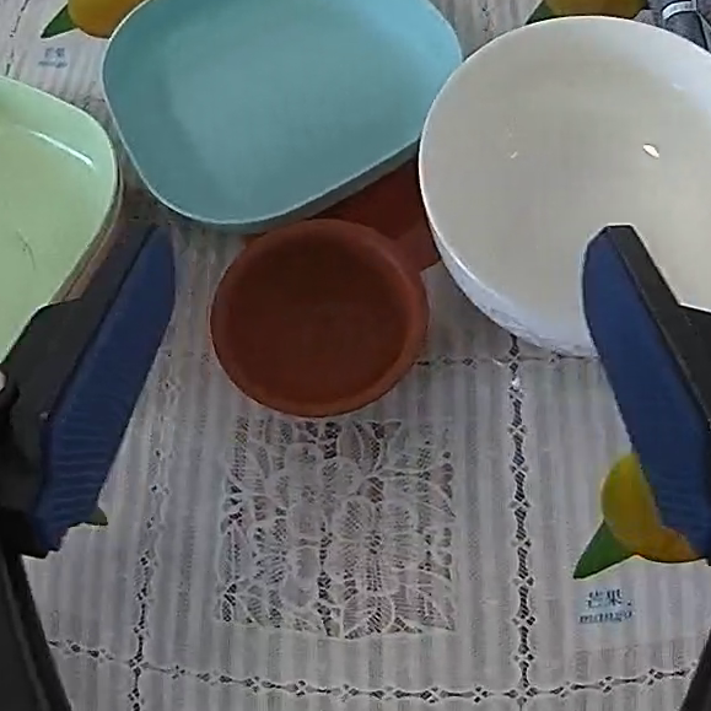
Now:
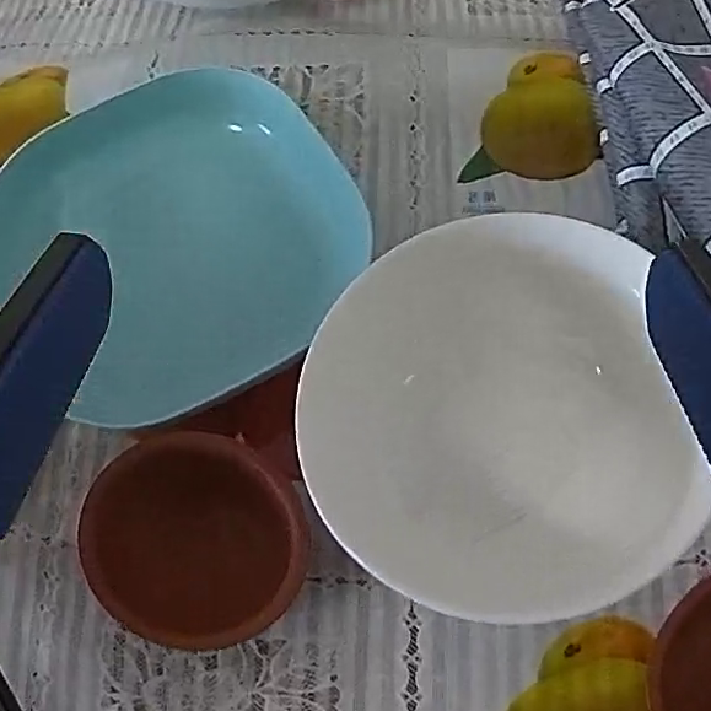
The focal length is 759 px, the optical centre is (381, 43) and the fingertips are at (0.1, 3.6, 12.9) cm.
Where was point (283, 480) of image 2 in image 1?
[401, 256]
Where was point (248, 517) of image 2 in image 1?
[367, 294]
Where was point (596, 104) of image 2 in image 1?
out of view
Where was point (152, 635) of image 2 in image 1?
[281, 406]
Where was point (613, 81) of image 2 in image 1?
out of view
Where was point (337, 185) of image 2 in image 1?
[429, 22]
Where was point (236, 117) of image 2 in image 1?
out of view
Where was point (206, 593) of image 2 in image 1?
[330, 362]
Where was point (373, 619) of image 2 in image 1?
[480, 397]
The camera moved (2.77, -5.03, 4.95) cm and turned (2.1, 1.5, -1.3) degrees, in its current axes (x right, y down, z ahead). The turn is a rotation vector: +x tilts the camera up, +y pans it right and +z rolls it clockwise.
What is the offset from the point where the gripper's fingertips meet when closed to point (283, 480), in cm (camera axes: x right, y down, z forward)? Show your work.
Same point in image 1: (401, 256)
Lens distortion: too large to triangulate
Depth by eye ≈ 20.0 cm
Right of the camera ≈ -3.0 cm
Down from the camera ≈ 13.2 cm
Offset = (right, down, depth) - fingertips = (-3.0, 13.2, 20.0) - (0.1, 3.6, 12.9) = (-3.1, 9.6, 7.1) cm
Would the fingertips close on that exact spot? no
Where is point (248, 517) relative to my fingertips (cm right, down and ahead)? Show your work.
Same point in image 1: (367, 294)
Lens distortion: too large to triangulate
Depth by eye ≈ 19.7 cm
Right of the camera ≈ -4.1 cm
Down from the camera ≈ 14.5 cm
Offset = (right, down, depth) - fingertips = (-4.1, 14.5, 19.7) - (0.1, 3.6, 12.9) = (-4.2, 10.9, 6.8) cm
Would the fingertips close on that exact spot? no
